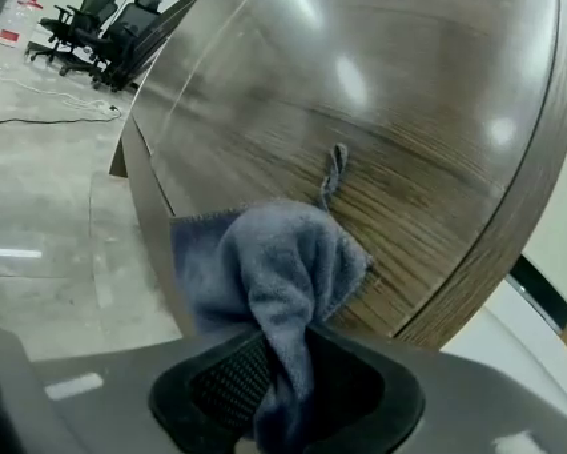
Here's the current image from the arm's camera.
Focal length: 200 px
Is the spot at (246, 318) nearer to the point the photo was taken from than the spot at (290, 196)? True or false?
True
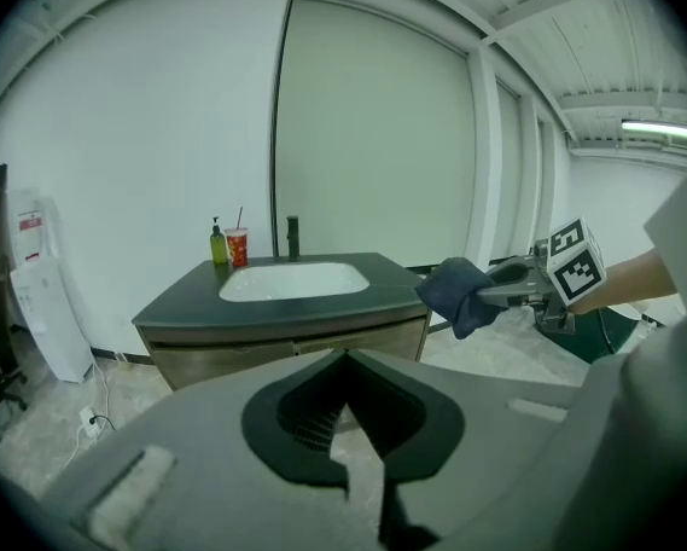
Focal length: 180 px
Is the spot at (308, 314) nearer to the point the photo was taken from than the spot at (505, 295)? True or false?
False
